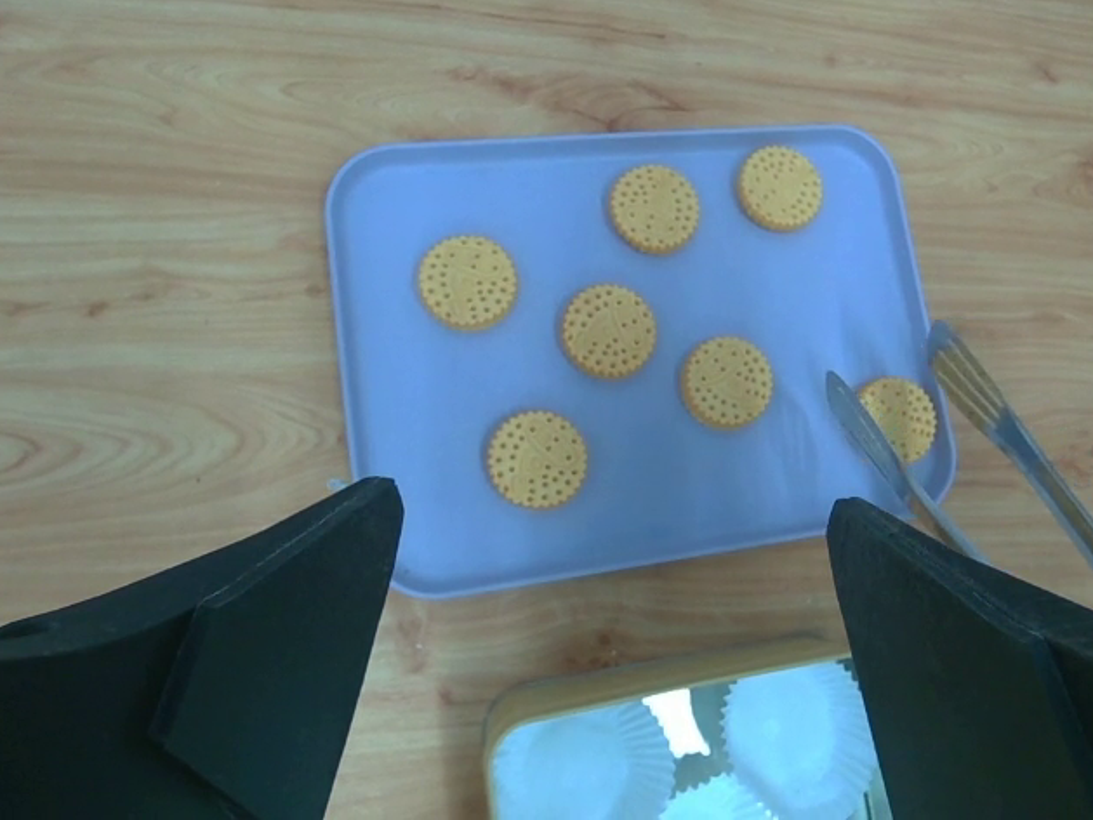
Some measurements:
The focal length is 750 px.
### Which would you need a smaller bag to carry, the cookie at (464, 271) or the lilac tray at (695, 490)?
the cookie

### If a lidar swept both from the same distance, which of the cookie or the lilac tray at (695, 490) would it hit with fewer beams?
the cookie

